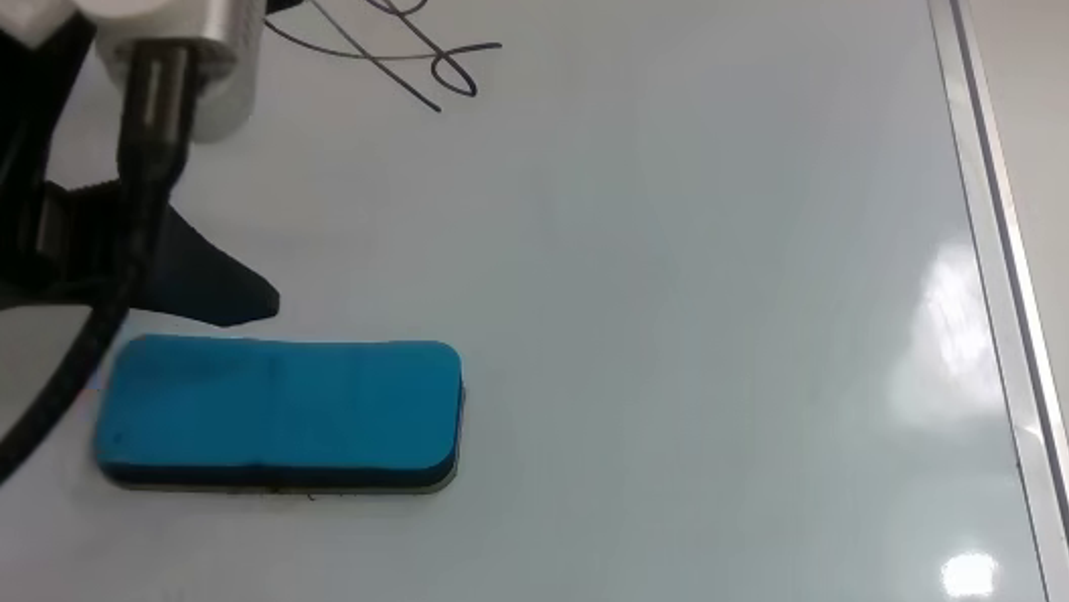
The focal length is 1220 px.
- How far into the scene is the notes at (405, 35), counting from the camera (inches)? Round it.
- 20 inches
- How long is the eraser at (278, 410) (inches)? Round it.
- 4 inches
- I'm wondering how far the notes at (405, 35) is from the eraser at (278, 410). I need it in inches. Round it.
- 8 inches
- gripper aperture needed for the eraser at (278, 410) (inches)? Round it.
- 2 inches
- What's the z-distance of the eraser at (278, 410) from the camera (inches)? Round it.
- 15 inches
